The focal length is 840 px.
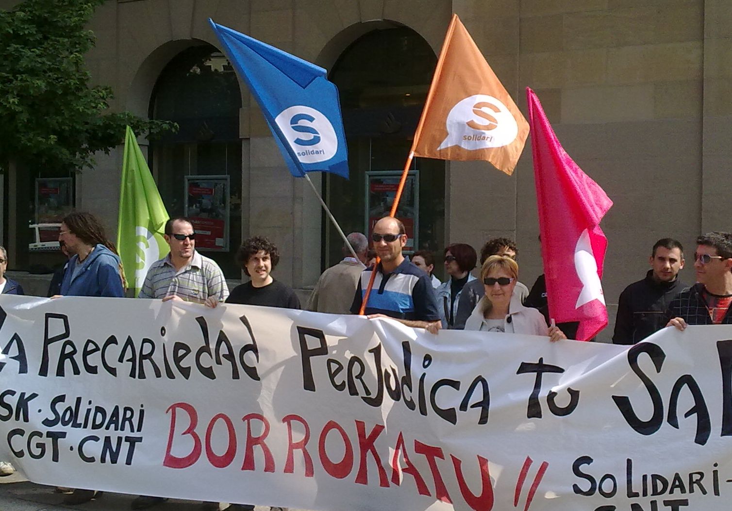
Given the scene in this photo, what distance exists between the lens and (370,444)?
15.2 ft

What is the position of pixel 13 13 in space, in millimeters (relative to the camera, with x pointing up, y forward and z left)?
(2751, 9578, 4006)

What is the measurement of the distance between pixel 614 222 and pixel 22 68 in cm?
687

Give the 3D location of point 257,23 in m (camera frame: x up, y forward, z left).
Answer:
(3.29, 11.96, 1.55)

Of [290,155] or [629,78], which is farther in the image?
[629,78]

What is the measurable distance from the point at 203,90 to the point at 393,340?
374 inches

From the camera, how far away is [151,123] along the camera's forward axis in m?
11.0

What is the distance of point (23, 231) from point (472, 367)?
1239cm

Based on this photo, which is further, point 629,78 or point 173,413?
point 629,78

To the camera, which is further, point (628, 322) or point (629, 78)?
point (629, 78)

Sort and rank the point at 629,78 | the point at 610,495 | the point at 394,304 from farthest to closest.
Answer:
the point at 629,78 → the point at 394,304 → the point at 610,495

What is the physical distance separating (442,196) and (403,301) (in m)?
6.65

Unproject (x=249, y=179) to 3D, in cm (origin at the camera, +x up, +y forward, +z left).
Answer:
(110, 1223, 169)

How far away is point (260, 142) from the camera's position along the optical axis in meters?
12.0

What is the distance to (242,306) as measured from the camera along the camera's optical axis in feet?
16.6

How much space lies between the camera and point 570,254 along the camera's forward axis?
14.5 feet

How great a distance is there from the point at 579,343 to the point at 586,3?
661 cm

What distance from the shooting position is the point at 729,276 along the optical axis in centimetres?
452

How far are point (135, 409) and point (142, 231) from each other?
255 cm

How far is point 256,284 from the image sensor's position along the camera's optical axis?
5348 mm

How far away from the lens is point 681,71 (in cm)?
945

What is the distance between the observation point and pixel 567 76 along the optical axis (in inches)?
393

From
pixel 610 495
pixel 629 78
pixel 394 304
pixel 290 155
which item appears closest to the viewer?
pixel 610 495
